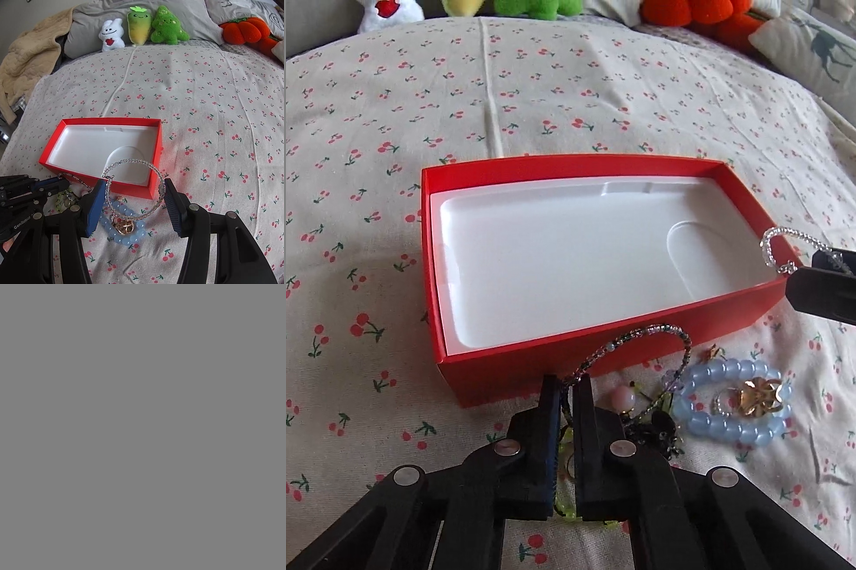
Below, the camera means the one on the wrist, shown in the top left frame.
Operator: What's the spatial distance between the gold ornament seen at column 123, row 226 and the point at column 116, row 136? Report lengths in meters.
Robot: roughly 0.130 meters
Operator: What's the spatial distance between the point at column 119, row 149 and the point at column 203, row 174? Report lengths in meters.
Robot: roughly 0.124 meters
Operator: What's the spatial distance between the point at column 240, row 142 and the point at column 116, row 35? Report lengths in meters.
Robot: roughly 0.648 meters
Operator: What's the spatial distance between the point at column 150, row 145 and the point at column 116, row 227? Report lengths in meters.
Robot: roughly 0.121 meters
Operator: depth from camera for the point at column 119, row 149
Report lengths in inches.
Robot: roughly 7.4 inches
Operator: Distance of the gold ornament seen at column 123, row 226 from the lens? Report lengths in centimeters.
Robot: roughly 15.1 centimeters
